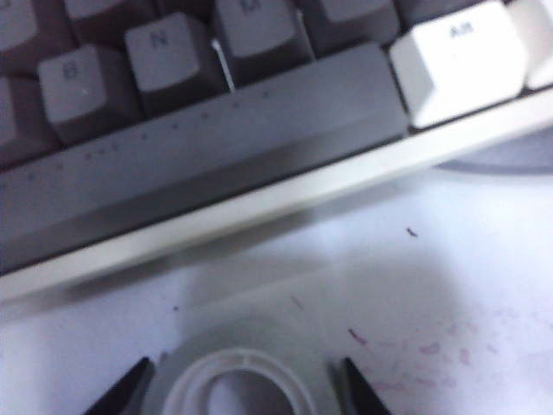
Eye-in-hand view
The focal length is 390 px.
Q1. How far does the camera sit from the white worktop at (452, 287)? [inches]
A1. 3.9

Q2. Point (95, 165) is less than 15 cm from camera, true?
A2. Yes

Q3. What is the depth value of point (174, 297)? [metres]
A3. 0.106

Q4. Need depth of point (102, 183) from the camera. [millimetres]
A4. 76

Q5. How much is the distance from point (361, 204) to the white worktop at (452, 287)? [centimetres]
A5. 3.0

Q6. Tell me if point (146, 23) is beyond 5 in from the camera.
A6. No

